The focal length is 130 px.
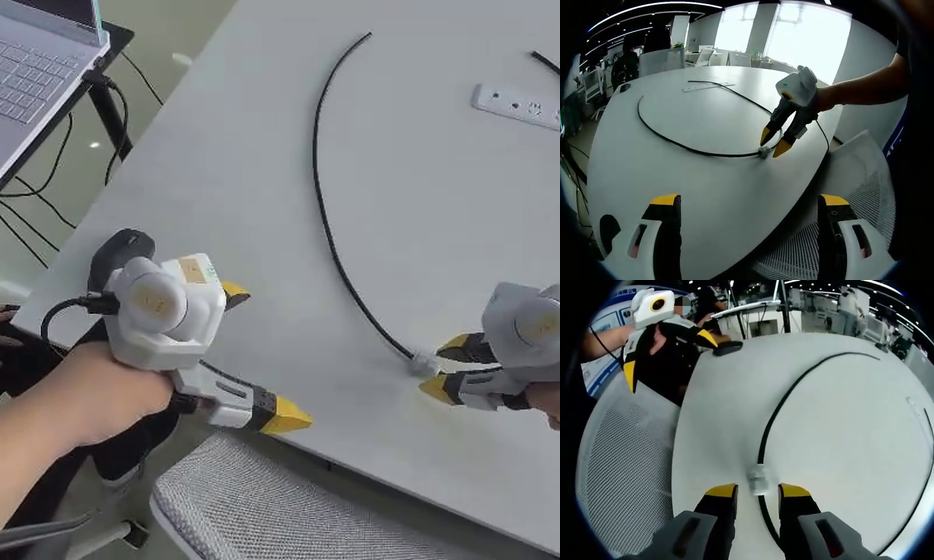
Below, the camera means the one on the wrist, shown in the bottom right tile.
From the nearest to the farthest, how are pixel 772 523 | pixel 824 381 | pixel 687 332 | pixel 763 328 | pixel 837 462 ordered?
1. pixel 772 523
2. pixel 837 462
3. pixel 687 332
4. pixel 824 381
5. pixel 763 328

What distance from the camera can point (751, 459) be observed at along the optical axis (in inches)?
5.73

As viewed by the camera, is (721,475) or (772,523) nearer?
(772,523)

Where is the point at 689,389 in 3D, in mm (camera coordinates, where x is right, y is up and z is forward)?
(-144, 77, 278)

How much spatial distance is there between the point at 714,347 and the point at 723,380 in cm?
8.1

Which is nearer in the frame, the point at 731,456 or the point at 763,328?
the point at 731,456

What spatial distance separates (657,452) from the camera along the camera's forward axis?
0.185 meters

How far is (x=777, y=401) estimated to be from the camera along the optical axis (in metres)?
0.193

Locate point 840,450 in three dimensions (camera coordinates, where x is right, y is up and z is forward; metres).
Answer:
(0.117, -0.038, 0.123)

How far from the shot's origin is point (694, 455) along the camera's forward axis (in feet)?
0.544

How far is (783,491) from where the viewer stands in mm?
83

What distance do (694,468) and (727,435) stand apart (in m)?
0.067

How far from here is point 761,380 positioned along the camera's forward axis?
233 mm

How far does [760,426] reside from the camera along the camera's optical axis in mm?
171

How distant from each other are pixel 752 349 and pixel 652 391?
0.299m

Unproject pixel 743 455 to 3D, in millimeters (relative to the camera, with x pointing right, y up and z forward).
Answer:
(-4, -44, 151)

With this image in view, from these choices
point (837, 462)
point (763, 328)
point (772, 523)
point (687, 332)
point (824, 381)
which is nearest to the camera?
point (772, 523)

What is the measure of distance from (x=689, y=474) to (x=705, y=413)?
0.107m

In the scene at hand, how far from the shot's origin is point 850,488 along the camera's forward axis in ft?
0.299

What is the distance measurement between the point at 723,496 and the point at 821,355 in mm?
374

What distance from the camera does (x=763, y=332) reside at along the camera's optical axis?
1947mm

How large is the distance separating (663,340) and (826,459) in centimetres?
34.7

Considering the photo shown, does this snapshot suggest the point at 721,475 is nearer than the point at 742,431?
Yes
